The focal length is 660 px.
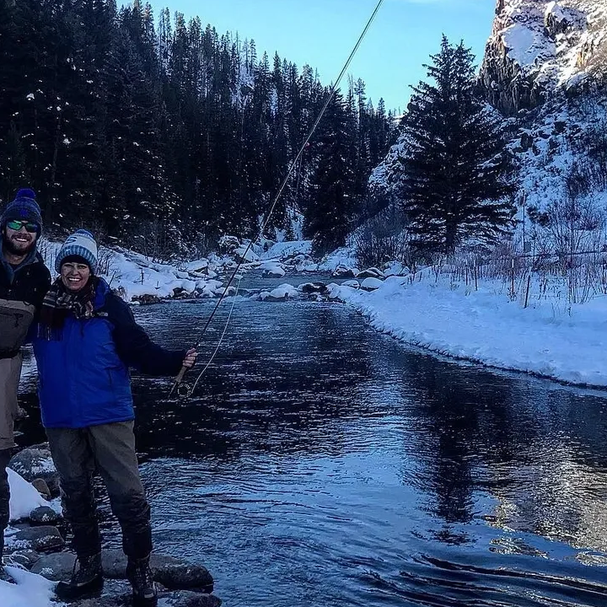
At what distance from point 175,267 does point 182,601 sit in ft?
121

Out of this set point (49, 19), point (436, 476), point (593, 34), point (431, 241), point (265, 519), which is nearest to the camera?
point (265, 519)

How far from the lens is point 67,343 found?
3.84 metres

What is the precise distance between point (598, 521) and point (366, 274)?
3148 centimetres

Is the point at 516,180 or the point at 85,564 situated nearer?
the point at 85,564

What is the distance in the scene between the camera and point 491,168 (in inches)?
1152

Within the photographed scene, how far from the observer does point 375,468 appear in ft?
23.6

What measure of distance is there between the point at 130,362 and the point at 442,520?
3.21 metres

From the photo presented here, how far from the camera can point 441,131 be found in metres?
29.7

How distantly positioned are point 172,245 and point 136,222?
5596 millimetres

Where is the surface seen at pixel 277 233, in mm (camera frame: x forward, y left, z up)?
(75969, 3000, 8176)

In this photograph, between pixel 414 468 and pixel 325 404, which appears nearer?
pixel 414 468

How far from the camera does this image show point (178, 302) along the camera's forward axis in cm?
2583

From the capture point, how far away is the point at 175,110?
71.8 m

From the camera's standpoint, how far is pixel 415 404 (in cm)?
1006

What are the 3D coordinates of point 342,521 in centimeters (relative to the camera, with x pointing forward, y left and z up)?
(571, -33, -187)

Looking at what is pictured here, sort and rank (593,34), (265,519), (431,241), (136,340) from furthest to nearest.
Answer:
(593,34) → (431,241) → (265,519) → (136,340)

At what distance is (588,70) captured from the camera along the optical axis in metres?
48.1

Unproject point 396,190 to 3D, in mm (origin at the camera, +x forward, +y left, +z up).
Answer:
(53602, -7571, 9249)

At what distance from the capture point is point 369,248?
42084mm

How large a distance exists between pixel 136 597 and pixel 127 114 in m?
44.0

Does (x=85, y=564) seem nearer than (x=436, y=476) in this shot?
Yes

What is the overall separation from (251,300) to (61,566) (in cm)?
2142
